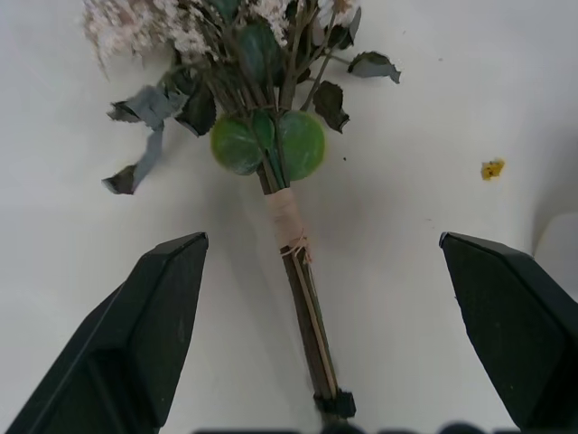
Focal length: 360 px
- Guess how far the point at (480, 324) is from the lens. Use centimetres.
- 8 centimetres.
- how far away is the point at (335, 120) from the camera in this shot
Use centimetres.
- 18 centimetres.
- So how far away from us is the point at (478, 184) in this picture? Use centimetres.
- 20 centimetres.
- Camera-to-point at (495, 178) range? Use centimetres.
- 20 centimetres.
